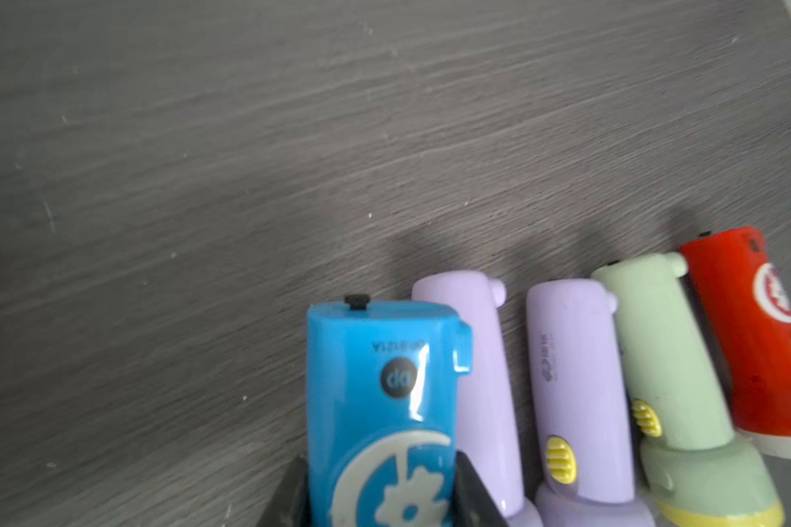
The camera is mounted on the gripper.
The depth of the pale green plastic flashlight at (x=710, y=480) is 15.0 centimeters.
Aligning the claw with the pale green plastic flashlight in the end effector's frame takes 15.0 centimeters to the right and 5.4 centimeters down.
